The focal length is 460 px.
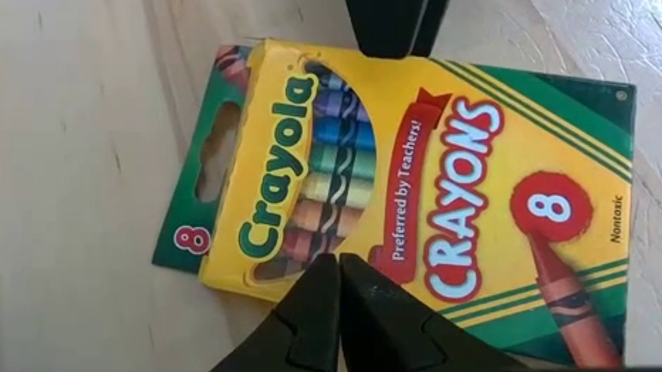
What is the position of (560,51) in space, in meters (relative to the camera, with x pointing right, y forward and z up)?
(0.069, 0.145, 0.040)

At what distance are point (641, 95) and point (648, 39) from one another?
21mm

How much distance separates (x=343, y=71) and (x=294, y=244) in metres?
0.051

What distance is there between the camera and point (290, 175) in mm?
118

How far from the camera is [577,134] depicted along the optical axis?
12.1cm

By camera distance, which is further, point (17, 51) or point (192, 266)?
point (17, 51)

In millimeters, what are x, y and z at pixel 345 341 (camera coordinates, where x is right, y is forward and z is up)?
(3, 94, -32)

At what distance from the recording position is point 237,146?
0.122m

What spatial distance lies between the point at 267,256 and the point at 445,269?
0.042m

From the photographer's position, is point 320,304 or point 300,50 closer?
point 320,304

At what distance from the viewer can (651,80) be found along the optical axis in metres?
0.142

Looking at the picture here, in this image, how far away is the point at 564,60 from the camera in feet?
0.471

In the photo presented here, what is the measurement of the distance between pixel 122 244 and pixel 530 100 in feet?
0.375

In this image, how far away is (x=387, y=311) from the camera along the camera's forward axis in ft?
0.253

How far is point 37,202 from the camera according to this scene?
12.6 centimetres

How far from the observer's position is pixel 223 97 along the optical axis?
136mm

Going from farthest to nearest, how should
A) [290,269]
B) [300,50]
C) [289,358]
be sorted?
[300,50] > [290,269] > [289,358]
